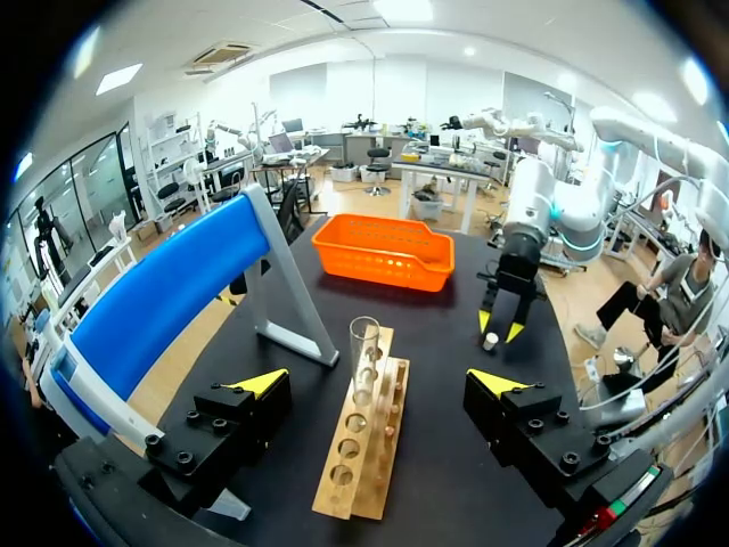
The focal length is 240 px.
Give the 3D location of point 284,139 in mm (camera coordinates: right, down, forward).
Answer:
(-851, -1357, 1837)

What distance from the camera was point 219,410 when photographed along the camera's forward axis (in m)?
0.061

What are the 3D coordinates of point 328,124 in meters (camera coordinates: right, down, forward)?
(-1.053, -3.592, 4.470)

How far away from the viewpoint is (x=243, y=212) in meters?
0.202

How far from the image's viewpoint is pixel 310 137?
447.9cm

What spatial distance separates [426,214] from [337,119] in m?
3.728

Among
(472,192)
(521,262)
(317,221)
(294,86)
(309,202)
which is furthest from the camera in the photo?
(294,86)

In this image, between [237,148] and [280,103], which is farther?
[280,103]

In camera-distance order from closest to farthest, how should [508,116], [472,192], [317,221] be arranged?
[317,221], [472,192], [508,116]

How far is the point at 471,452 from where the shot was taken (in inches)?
9.87

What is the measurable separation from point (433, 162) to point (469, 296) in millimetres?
1422

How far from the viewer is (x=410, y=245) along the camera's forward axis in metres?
0.583

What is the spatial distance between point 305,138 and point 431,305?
5.437m

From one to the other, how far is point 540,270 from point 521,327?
1.983 metres

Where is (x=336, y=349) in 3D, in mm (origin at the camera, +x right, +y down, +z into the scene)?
(-64, 105, 385)

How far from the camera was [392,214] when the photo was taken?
2.621 metres

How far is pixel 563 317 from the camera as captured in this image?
141.4cm

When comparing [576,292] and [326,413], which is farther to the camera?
[576,292]

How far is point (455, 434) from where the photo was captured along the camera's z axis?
27.5cm

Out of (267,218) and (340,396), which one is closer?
(267,218)

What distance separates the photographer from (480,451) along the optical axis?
0.819 feet

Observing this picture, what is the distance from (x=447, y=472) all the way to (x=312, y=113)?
605.1cm

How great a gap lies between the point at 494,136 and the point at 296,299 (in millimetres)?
1690
